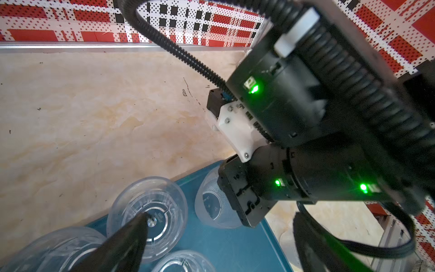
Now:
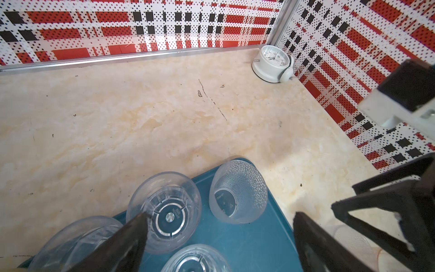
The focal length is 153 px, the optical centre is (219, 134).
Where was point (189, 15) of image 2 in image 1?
[175, 9]
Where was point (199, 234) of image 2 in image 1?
[182, 237]
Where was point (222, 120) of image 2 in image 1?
[207, 121]
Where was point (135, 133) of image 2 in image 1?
[113, 132]
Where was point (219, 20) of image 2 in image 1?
[206, 18]
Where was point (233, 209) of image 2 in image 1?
[217, 212]
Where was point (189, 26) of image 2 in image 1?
[174, 21]
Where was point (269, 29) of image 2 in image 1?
[254, 33]
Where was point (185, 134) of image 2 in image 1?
[168, 134]
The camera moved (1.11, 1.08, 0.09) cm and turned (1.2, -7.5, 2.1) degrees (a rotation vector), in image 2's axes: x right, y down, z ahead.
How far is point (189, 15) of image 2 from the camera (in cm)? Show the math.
Match in image 1: (175, 9)
Lens distortion: small, but non-square pixels can throw off triangulation
Depth ≈ 45.6 cm
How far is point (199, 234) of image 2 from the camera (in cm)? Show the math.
Match in image 1: (182, 237)
Lens distortion: small, but non-square pixels can throw off triangulation
Depth ≈ 25.6 cm
